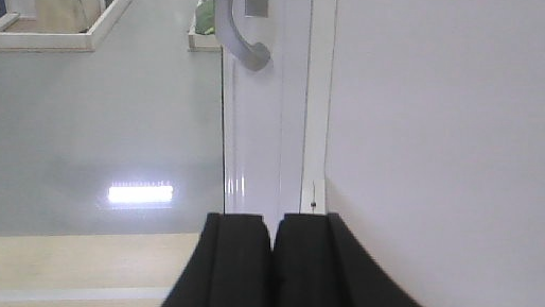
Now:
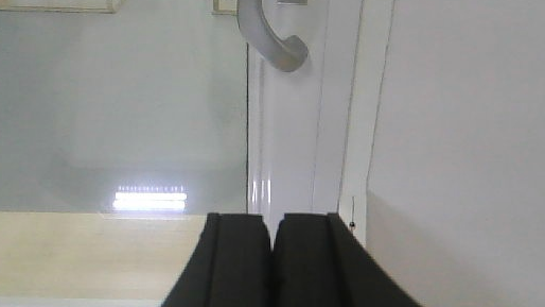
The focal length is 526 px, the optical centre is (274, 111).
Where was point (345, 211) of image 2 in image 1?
[307, 194]
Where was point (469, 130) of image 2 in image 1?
[404, 118]
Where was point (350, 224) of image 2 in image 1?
[312, 205]
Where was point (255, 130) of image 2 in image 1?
[229, 123]
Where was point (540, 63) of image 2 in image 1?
[454, 60]
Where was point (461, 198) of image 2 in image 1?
[404, 178]
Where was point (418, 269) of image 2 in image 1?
[373, 245]
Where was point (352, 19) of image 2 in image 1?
[304, 29]
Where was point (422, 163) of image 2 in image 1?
[369, 149]
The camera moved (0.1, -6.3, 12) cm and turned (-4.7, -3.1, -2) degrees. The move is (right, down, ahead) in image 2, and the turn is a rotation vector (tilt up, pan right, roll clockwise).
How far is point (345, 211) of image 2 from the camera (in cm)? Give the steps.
Same point in image 1: (307, 194)
Lens distortion: small
Corrected for the turn = (307, 194) rotated by (4.7, 3.1, 2) degrees = (333, 152)
Disparity in y = 152 − 211 = -59 px
Pixels from centre = 152 − 111 = 41 px
Depth = (focal length × move down − pixels from centre × move ahead) ÷ disparity = (526 × (-6.3) − 41 × 12) ÷ (-59) = (-3313.8 − 492) ÷ (-59) = -3805.8 ÷ (-59) = 64.5 cm
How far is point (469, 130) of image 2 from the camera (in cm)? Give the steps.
Same point in image 1: (404, 118)
Lens distortion: small
Corrected for the turn = (404, 118) rotated by (4.7, 3.1, 2) degrees = (435, 80)
Disparity in y = 80 − 130 = -50 px
Pixels from centre = 80 − 111 = -31 px
Depth = (focal length × move down − pixels from centre × move ahead) ÷ disparity = (526 × (-6.3) − (-31) × 12) ÷ (-50) = (-3313.8 − (-372)) ÷ (-50) = -2941.8 ÷ (-50) = 58.8 cm
